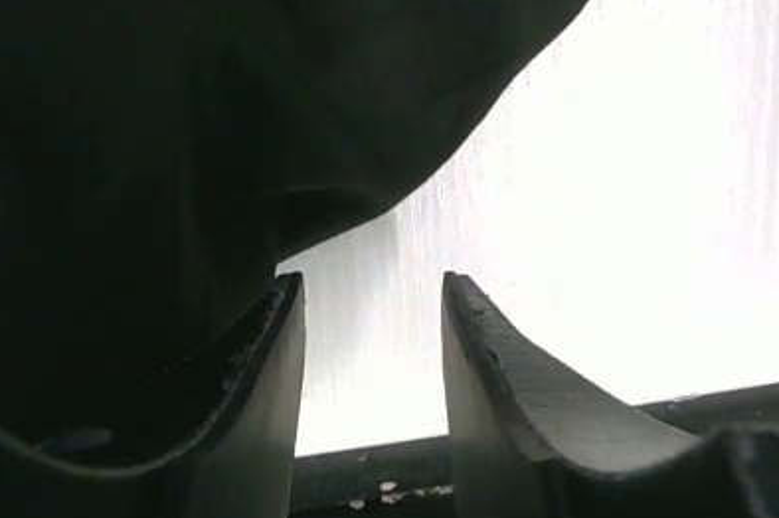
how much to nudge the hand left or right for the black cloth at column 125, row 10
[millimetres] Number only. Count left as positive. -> 41
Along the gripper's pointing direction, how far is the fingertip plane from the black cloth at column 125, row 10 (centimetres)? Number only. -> 2.5
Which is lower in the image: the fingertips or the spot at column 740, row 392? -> the spot at column 740, row 392
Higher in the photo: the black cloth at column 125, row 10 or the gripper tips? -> the black cloth at column 125, row 10
